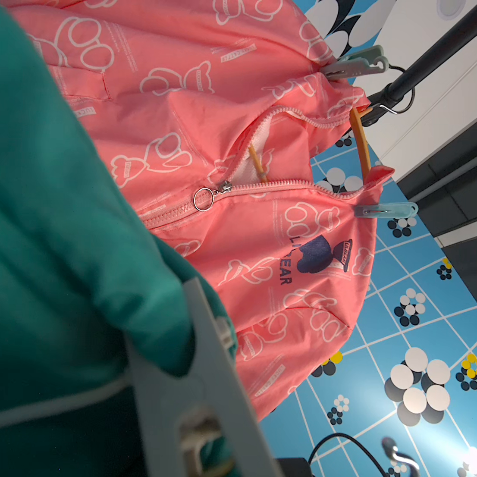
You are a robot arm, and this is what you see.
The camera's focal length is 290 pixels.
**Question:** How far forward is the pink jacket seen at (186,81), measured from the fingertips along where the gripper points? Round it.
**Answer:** Roughly 23 cm ahead of the tips.

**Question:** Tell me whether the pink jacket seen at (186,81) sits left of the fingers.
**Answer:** yes

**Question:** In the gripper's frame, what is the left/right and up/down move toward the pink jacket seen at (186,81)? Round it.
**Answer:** Move 1 cm left and 9 cm up.

